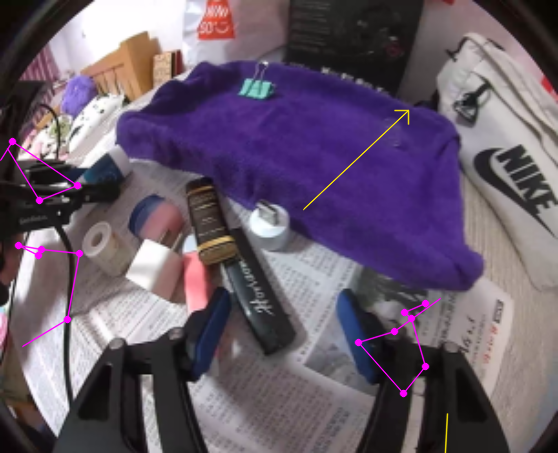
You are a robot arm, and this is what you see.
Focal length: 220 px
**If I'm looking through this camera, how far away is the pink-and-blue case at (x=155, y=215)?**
around 5.1 in

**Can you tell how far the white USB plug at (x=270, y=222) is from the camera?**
around 4.8 in

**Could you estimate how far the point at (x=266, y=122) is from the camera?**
around 8.0 in

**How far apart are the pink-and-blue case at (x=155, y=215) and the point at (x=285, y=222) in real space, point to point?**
around 3.6 in

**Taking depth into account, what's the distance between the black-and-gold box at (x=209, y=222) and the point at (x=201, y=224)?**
around 0.2 in

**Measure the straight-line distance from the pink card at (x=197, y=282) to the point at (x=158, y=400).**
around 3.1 in

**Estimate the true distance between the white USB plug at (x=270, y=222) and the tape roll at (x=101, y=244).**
around 4.5 in

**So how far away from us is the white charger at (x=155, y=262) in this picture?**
around 4.2 in

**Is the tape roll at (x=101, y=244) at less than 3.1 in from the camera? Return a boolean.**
false

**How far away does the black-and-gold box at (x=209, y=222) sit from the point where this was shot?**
around 5.0 in

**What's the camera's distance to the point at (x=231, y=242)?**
around 4.7 in

